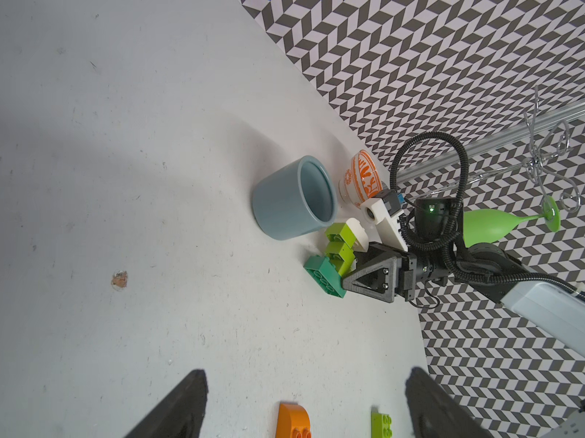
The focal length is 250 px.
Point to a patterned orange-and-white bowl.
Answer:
[363,177]

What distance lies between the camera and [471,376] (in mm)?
669

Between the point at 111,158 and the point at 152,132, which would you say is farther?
the point at 152,132

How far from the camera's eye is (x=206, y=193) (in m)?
0.249

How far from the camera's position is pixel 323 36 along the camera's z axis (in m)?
0.453

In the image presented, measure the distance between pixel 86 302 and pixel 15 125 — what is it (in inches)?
4.27

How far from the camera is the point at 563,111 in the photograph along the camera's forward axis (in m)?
0.670

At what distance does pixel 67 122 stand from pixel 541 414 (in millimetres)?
1012

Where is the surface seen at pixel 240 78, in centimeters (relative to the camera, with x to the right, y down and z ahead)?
(-6.9, -17.7, 34.5)

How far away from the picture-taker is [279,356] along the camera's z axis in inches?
10.44

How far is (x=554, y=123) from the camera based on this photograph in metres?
0.677

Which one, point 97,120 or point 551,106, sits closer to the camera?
point 97,120

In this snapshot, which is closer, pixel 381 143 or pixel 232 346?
pixel 232 346

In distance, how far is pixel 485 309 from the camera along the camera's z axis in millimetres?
679

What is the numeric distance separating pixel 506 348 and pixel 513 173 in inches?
18.24

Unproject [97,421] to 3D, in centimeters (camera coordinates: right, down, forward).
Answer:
(-11.8, 11.4, 14.1)

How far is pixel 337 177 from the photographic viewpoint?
52.3 cm

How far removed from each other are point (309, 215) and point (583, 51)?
2.382ft

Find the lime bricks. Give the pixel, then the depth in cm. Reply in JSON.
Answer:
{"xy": [338, 242], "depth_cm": 35.9}
